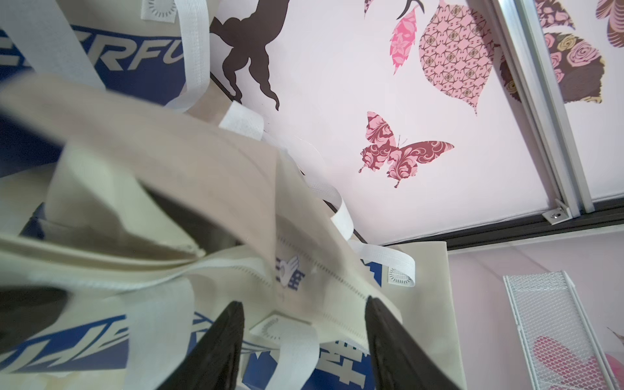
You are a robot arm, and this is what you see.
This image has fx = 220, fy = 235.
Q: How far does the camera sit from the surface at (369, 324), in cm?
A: ~9.3 cm
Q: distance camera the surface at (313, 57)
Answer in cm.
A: ~40.2 cm
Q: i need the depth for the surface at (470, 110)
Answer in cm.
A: ~37.6 cm
